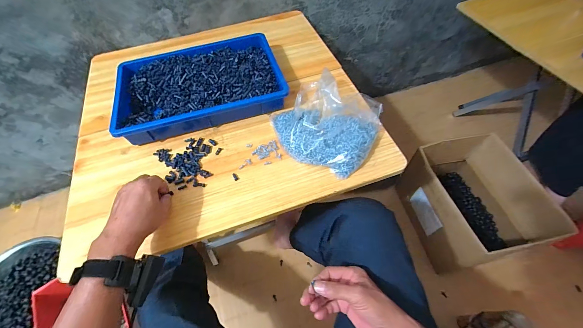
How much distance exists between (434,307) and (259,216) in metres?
0.829

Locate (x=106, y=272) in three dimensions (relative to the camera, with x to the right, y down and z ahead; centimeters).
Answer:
(-23.6, 13.9, 32.4)

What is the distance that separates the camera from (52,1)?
61.5 cm

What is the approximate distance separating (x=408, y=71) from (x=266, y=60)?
0.936 meters

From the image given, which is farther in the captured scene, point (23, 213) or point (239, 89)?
point (23, 213)

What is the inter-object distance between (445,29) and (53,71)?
4.744 ft

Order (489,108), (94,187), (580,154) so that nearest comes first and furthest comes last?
(94,187) < (580,154) < (489,108)

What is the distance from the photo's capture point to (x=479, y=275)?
0.901 meters

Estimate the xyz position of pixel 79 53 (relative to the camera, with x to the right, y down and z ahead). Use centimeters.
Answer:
(-61.0, -31.7, 73.0)

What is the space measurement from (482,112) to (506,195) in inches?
22.77

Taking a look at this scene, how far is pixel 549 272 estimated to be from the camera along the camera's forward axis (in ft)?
2.815

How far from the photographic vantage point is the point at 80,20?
0.666 meters

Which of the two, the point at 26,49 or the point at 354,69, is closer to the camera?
the point at 26,49

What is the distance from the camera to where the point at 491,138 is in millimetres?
849

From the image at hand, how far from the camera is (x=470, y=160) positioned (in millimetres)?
937

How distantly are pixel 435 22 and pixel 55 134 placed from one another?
60.80 inches

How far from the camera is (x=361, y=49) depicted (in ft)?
3.438

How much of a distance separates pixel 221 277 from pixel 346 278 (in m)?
0.664

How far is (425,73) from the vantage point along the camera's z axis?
1320 millimetres

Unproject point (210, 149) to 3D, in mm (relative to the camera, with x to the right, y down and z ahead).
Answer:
(-173, -31, 538)

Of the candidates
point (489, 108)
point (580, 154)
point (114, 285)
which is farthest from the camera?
point (489, 108)

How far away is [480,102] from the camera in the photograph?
118.5cm

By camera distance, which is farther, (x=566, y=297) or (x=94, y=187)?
(x=566, y=297)
